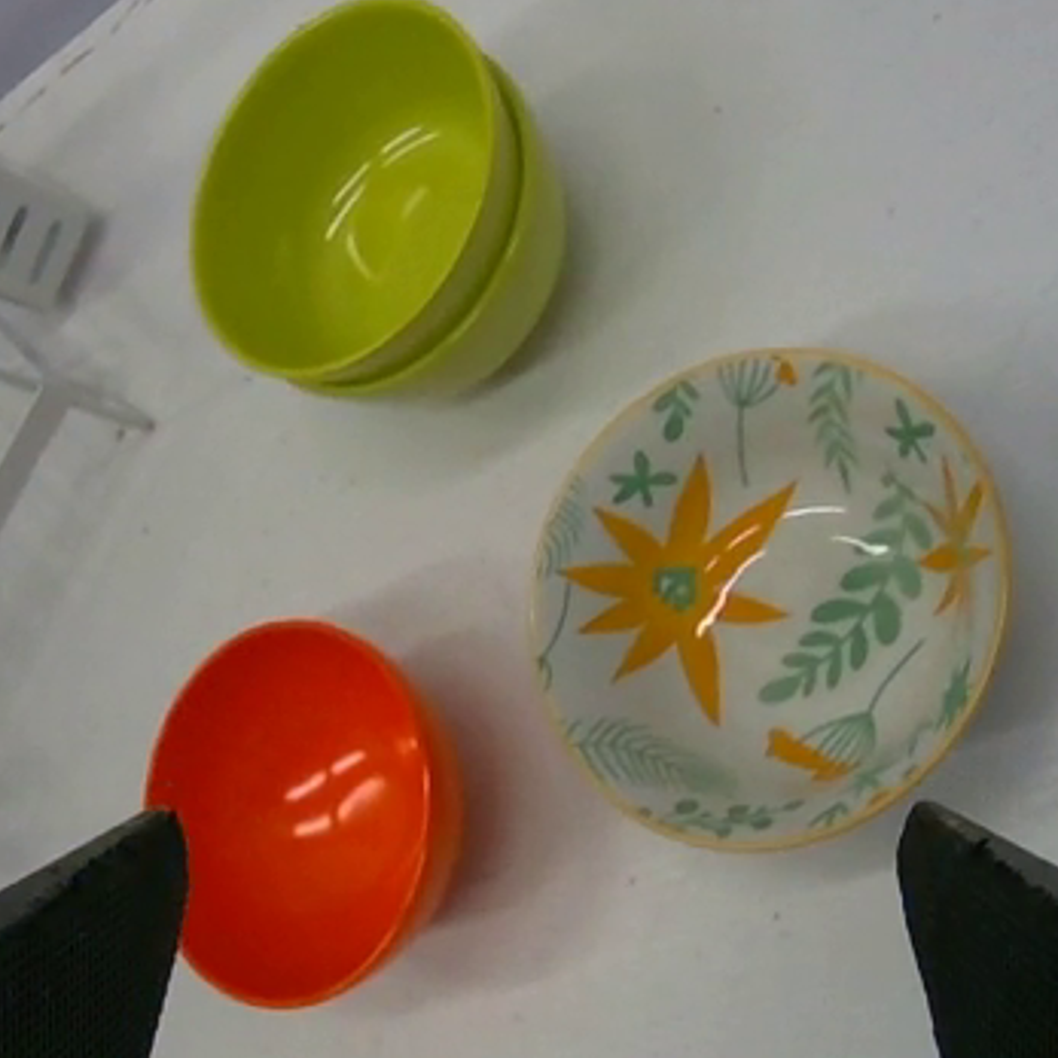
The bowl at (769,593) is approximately 4.7 in in width.
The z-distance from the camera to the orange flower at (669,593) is 13.2 in.
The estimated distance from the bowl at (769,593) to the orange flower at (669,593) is 1.1 in.
